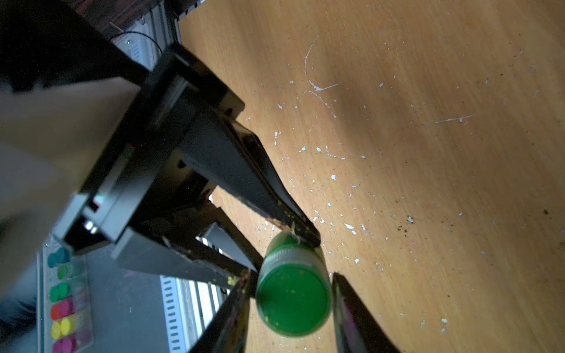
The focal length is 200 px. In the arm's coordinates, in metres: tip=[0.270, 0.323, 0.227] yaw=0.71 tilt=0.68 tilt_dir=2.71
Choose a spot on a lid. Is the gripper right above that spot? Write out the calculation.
Lid: pixel (293, 302)
Going straight down, the gripper lands at: (287, 287)
Offset right in the image ≈ 0.007 m
Offset up in the image ≈ -0.001 m
Image right, in the arm's axes = (cos(yaw), sin(yaw)) = (cos(0.71), sin(0.71)) = (0.758, 0.652)
Image up, in the arm's axes = (-sin(yaw), cos(yaw)) = (-0.652, 0.758)
Move = offset right × image right + offset up × image up = 0.007 × (0.758, 0.652) + (-0.001) × (-0.652, 0.758) = (0.006, 0.004) m
New position = tip + move = (0.270, 0.323) + (0.006, 0.004) = (0.276, 0.327) m
Length of the move = √(0.006² + 0.004²) = 0.007 m
Lined up (within 0.02 m)? 0.007 < 0.02, so yes
